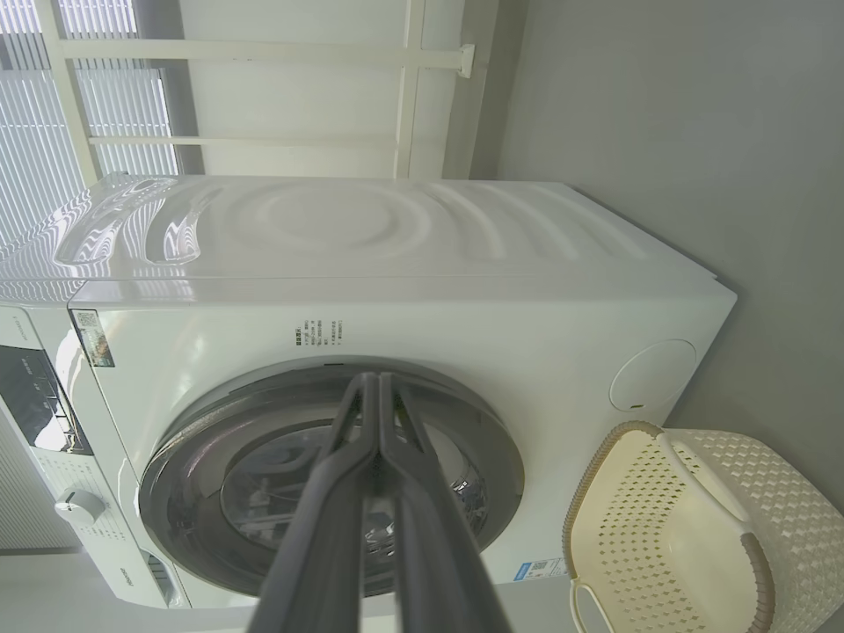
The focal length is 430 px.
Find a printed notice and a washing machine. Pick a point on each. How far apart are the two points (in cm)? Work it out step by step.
Printed notice: at (317, 331), depth ≈ 42.0 cm
Washing machine: at (173, 326), depth ≈ 41.0 cm
Difference across the image ≈ 13.6 cm
Depth difference = 42.0 − 41.0 = 1.0 cm
Straight-line distance = √(difference across the image² + depth difference²) = √(13.6² + 1.0²) = 13.6 cm
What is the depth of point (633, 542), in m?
0.570
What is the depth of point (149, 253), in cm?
48.7
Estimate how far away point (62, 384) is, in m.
0.455
